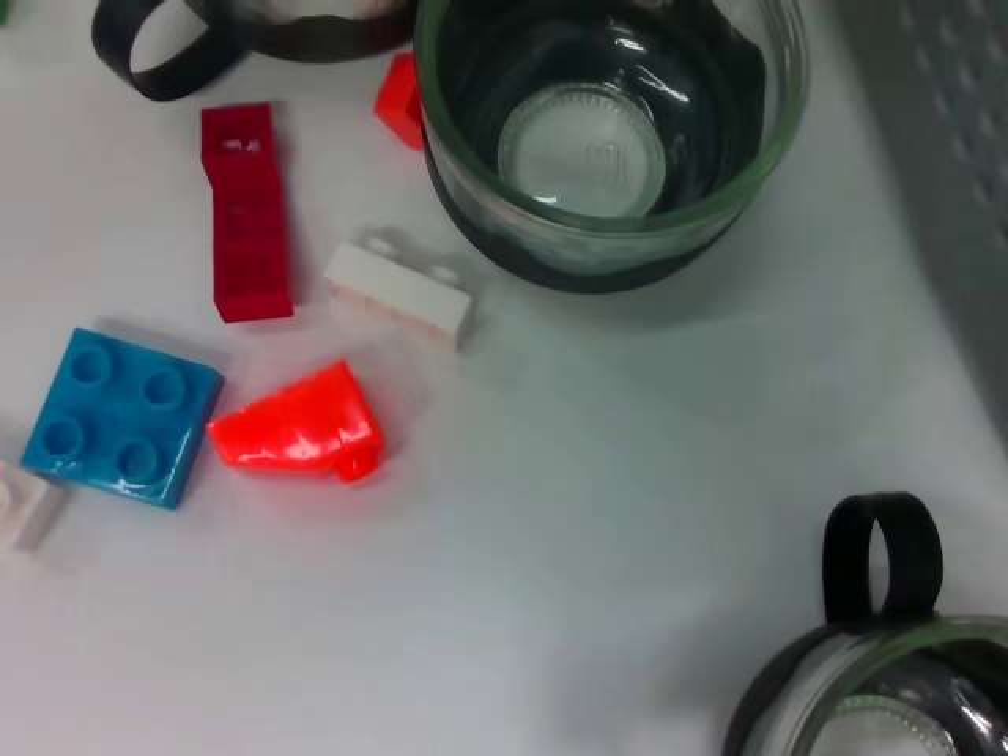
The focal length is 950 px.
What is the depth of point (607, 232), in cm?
17.4
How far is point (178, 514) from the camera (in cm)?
20.0
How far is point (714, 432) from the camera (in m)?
0.21
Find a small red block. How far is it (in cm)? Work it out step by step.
Location: (397, 106)
Opposite edges: (395, 56), (399, 136)
Size in the image = √((399 - 395)² + (136 - 56)²) = 80 px
Actual size ≈ 1.8 cm
Distance = focal length · actual size / size in the image = 950 · 1.8 / 80 = 21.4 cm
